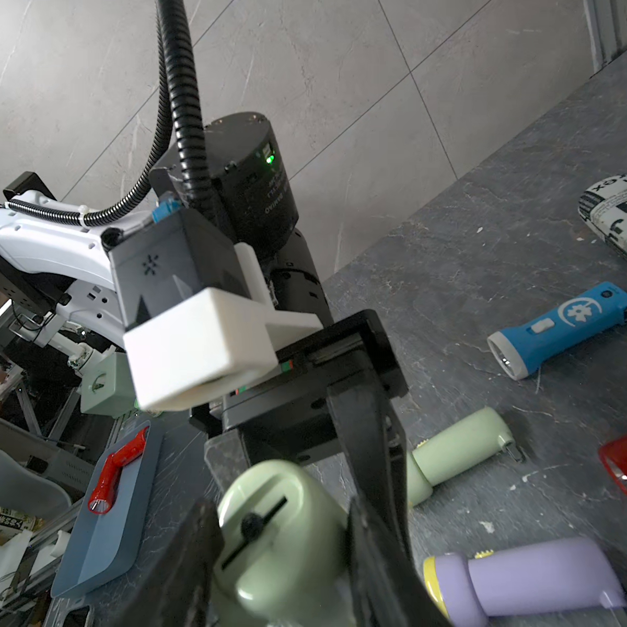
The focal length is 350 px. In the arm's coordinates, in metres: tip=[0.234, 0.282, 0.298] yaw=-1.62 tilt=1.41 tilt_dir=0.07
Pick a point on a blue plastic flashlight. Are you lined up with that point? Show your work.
Blue plastic flashlight: at (598, 310)
Where the gripper would land if lowered straight down: (288, 514)
Offset right in the image ≈ 0.174 m
Offset up in the image ≈ 0.212 m
Image right, in the arm's axes = (cos(yaw), sin(yaw)) = (cos(-1.62), sin(-1.62)) = (-0.049, -0.999)
Image up, in the arm's axes = (-sin(yaw), cos(yaw)) = (0.999, -0.049)
Move = offset right × image right + offset up × image up = 0.174 × (-0.049, -0.999) + 0.212 × (0.999, -0.049) = (0.203, -0.184) m
Target = tip + move = (0.234, 0.282) + (0.203, -0.184) = (0.437, 0.098) m
Length of the move = √(0.203² + (-0.184)²) = 0.274 m
Lined up (within 0.02 m)? 0.274 ≥ 0.02, so no
